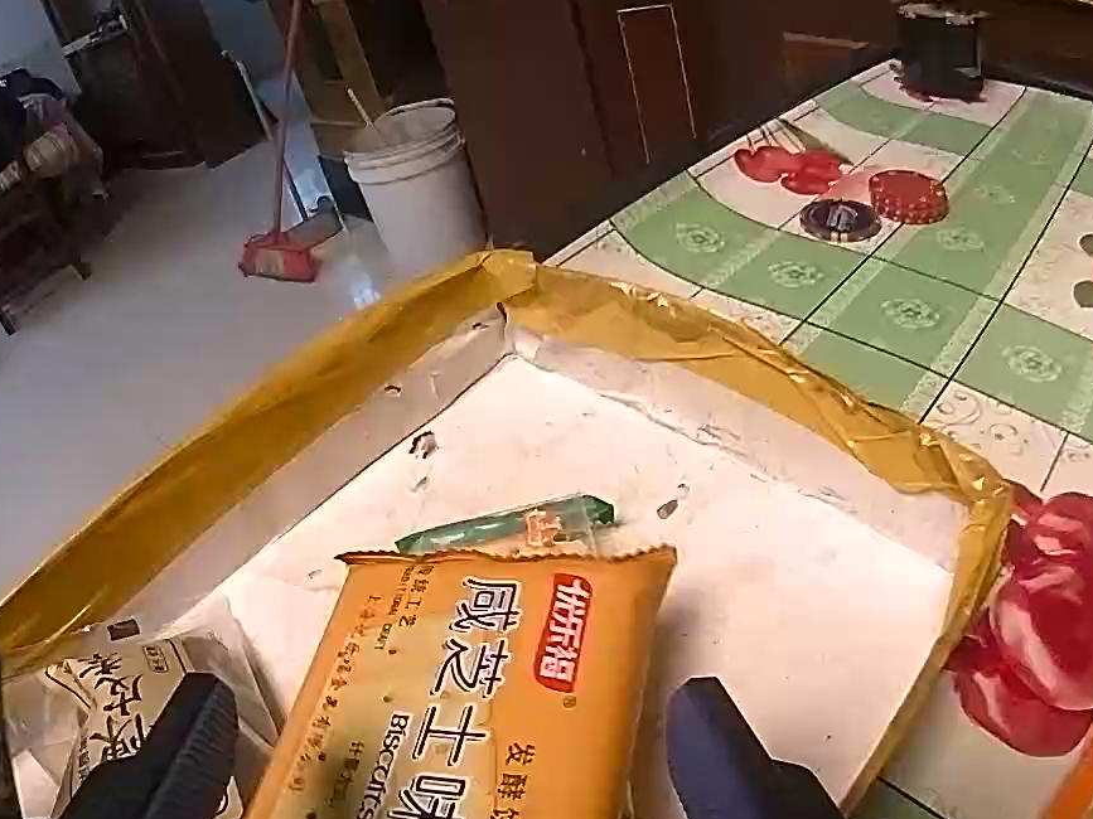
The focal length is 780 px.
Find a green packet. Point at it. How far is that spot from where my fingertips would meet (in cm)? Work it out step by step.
Where the fingertips would meet: pixel (452, 699), depth ≈ 12.9 cm
Green packet: pixel (561, 523), depth ≈ 19.5 cm
Forward = object depth - fingertip depth = 19.5 - 12.9 = 6.6 cm
Right of the fingertips ≈ 2.8 cm
Down from the fingertips ≈ -2.7 cm
Total distance = √(forward² + right² + down²) = √(6.6² + 2.8² + (-2.7)²) = 7.7 cm
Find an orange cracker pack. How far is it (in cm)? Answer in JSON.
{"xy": [435, 814], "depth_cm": 12.8}
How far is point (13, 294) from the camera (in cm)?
281.4
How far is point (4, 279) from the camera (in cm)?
275.7
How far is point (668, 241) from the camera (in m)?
0.307
